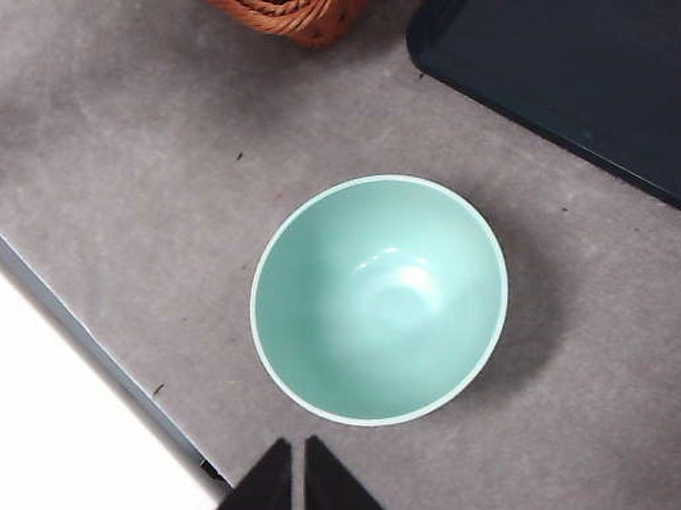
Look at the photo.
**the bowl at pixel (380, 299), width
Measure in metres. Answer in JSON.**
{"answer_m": 0.114}

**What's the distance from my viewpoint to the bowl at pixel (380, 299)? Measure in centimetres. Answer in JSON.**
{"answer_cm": 32.4}

